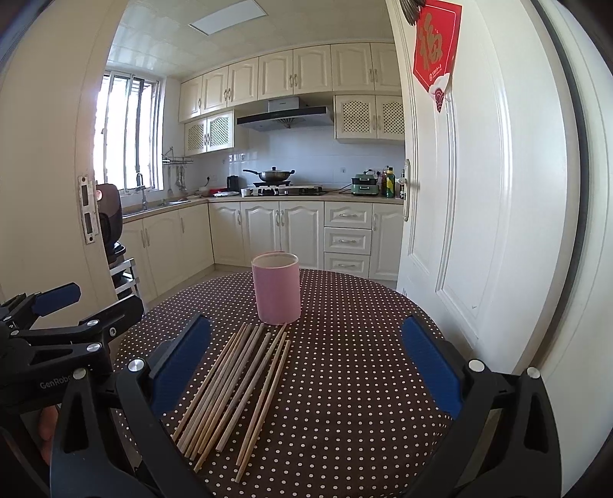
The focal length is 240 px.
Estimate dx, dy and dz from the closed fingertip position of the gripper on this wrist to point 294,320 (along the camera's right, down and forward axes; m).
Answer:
(-0.021, 0.084, 0.268)

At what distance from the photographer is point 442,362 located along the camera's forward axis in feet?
0.238

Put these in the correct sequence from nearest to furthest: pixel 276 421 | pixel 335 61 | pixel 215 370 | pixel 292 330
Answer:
pixel 276 421 < pixel 215 370 < pixel 292 330 < pixel 335 61

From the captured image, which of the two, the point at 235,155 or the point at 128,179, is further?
the point at 235,155

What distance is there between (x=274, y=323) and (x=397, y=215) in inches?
62.78

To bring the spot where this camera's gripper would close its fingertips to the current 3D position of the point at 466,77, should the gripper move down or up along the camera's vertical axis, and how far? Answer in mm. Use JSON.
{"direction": "up", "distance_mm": 390}

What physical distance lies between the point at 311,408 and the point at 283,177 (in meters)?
2.136

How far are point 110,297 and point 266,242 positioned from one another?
1750mm

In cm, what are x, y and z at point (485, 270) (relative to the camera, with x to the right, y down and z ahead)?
(32.3, 3.6, 33.7)

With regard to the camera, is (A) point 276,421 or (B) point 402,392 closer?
(A) point 276,421

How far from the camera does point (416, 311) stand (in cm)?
40.3

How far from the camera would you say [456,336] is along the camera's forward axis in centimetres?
40.5

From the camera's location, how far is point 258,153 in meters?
2.402

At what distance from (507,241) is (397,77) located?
6.405 ft

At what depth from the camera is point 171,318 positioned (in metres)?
0.387

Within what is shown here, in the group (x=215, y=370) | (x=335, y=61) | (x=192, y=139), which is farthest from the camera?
(x=192, y=139)

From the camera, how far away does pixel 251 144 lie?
7.847ft

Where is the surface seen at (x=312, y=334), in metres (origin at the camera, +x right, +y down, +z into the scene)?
(0.010, 0.133, 0.360)

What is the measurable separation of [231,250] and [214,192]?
77.4 centimetres

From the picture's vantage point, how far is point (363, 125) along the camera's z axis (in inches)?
71.40

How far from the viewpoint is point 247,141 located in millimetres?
2382

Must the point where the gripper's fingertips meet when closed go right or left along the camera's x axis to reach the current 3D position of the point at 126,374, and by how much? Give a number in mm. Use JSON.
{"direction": "left", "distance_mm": 65}

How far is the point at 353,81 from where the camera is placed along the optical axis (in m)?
1.615

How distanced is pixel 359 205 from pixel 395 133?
0.743 meters

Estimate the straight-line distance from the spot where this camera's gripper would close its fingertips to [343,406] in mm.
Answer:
170

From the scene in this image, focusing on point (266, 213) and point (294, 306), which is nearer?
point (294, 306)

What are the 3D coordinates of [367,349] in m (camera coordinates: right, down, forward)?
(0.089, 0.146, 0.318)
